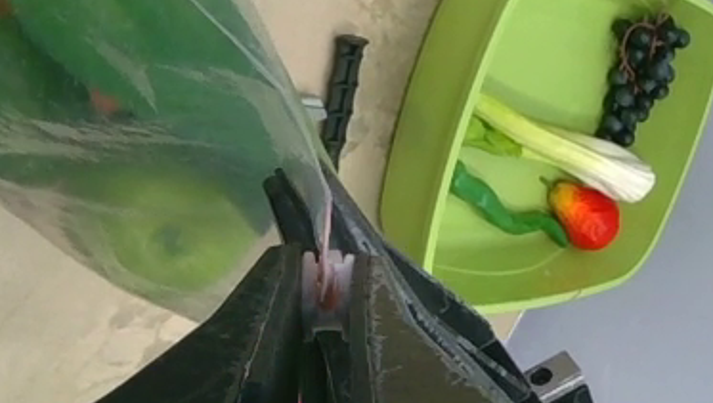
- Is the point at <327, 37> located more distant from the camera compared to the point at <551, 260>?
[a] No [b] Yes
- a
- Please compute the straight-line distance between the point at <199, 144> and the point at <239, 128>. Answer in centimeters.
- 1.2 cm
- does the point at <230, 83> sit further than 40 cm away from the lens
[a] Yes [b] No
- b
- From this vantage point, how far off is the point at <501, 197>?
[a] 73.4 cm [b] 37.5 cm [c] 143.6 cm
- a
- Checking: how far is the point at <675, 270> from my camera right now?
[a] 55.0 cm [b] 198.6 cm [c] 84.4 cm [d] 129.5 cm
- c
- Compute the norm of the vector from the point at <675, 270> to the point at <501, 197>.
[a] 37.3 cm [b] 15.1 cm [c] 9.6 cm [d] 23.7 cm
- d
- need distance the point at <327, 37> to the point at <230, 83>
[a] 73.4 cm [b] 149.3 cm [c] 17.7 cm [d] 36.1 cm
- d
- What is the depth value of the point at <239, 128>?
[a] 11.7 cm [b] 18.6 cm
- b
